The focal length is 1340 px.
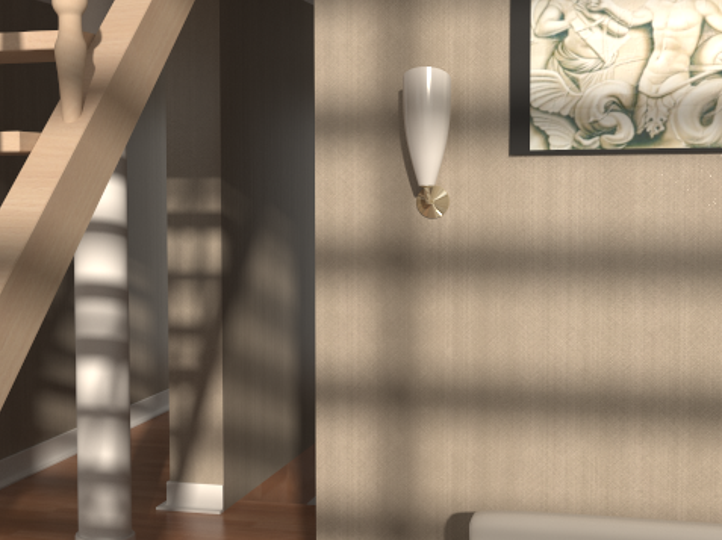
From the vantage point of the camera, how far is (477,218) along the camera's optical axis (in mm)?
3271

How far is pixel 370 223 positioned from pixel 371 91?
0.32 m

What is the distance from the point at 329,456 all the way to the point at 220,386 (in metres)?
2.50

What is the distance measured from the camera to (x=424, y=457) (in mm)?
3338

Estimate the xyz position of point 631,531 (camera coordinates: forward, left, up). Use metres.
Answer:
(2.82, -0.55, -0.54)

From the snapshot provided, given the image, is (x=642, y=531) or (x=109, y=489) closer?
(x=642, y=531)

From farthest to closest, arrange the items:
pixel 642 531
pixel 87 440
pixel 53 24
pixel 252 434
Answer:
pixel 53 24, pixel 252 434, pixel 87 440, pixel 642 531

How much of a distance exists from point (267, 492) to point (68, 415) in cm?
127

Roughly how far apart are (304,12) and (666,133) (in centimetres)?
422

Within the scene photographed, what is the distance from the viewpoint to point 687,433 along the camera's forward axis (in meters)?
3.20

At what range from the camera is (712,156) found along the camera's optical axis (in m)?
3.15

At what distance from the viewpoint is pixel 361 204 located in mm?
3330

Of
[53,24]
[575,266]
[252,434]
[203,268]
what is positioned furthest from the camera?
[53,24]

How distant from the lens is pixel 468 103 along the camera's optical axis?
3259 millimetres

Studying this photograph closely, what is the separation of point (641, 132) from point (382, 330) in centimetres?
77

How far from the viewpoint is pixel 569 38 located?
3.19 meters

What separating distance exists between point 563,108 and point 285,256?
12.2ft

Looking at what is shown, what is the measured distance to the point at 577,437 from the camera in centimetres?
325

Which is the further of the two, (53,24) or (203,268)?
(53,24)

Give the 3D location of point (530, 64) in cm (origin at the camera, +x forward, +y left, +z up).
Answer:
(321, -39, 48)

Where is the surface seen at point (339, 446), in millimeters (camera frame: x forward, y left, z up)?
(3382, 54, -445)

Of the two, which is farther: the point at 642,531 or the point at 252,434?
the point at 252,434

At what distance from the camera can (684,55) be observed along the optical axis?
3134 mm
